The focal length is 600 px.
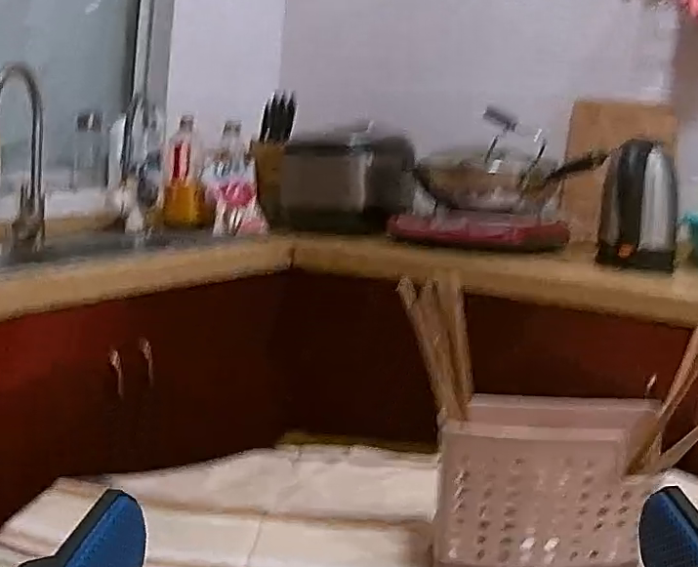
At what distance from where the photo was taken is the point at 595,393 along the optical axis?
84.0 centimetres

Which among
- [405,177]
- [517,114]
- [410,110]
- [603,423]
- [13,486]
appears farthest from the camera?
[410,110]

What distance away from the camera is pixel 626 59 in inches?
49.66

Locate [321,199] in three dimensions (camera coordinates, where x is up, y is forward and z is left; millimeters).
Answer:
(178, 1266, 58)

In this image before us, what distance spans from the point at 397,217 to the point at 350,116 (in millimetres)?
667

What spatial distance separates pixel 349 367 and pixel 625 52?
982mm

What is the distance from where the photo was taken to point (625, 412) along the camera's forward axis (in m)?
0.457

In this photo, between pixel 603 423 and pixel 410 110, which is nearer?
pixel 603 423

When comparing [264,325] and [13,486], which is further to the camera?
[264,325]

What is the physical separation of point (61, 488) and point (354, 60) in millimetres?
1486

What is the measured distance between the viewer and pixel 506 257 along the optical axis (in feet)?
3.394

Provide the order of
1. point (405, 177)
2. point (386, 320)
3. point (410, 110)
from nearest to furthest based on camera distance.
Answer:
point (386, 320) < point (405, 177) < point (410, 110)

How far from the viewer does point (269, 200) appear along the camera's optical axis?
1.428 m

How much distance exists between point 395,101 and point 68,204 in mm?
922

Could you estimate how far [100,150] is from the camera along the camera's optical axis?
143.8 centimetres

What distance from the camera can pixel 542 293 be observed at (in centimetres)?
86.5

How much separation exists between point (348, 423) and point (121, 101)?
114.9 cm

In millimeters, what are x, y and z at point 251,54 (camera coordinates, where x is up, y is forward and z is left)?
(721, 1783, 313)

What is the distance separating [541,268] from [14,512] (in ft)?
2.939

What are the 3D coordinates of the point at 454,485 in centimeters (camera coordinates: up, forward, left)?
(-15.0, 42.7, -7.8)

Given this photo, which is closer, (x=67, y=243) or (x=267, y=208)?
(x=67, y=243)

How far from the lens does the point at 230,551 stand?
1.591 ft

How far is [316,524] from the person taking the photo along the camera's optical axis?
1.753ft
